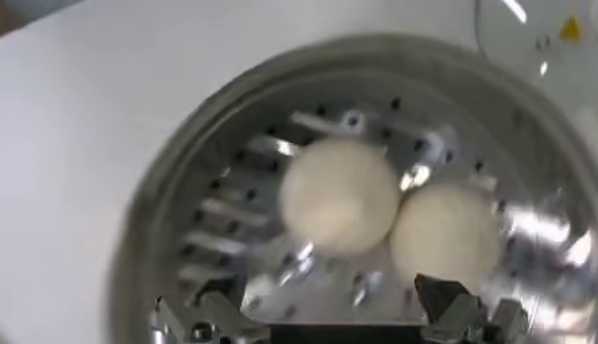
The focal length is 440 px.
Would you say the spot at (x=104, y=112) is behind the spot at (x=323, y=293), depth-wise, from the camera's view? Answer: yes
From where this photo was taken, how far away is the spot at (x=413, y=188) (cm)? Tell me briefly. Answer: 31.6 cm.
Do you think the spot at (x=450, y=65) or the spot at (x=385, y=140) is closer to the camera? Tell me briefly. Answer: The closer one is the spot at (x=450, y=65).
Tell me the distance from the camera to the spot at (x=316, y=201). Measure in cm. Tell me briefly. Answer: Its depth is about 27.3 cm.
